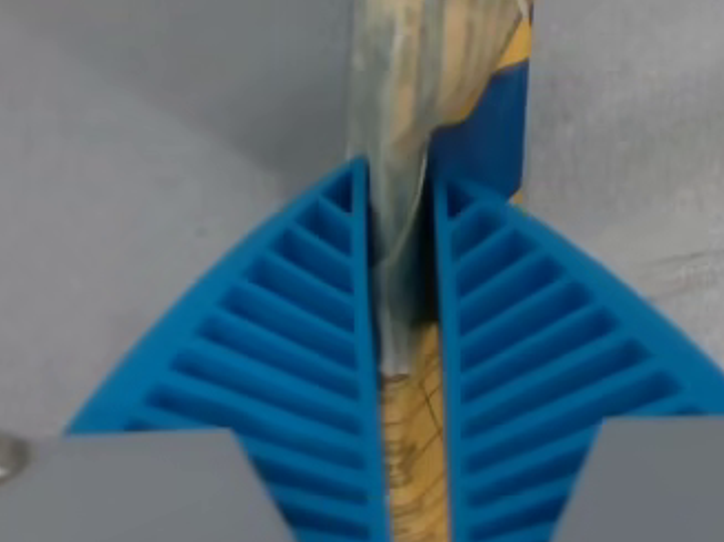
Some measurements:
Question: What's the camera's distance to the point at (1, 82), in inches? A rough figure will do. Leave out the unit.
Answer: 8

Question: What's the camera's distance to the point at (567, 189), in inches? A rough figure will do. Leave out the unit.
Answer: 8

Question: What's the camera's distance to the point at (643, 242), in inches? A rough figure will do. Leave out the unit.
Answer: 9

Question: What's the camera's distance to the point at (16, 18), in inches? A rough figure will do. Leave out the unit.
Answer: 8

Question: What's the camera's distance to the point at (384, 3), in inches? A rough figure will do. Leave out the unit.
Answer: 6

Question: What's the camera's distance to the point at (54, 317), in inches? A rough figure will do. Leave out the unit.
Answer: 9

